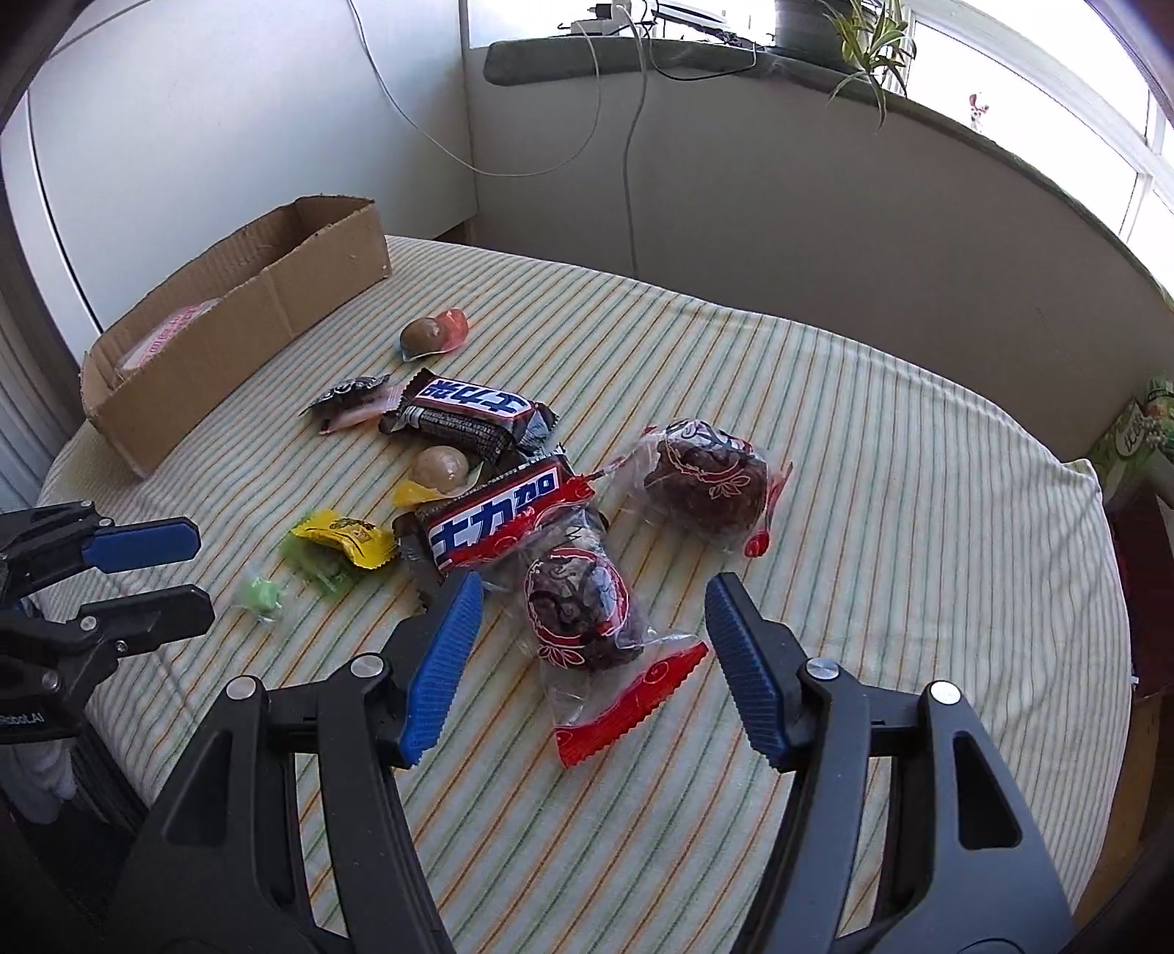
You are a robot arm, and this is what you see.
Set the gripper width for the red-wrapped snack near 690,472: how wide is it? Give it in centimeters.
around 3.8 centimeters
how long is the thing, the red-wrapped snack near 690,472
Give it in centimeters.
around 5.7 centimeters
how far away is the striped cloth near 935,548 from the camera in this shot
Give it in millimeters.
around 161 millimeters
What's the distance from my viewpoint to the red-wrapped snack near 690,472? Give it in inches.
around 6.1 inches
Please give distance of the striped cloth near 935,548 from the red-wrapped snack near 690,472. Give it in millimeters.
around 130 millimeters
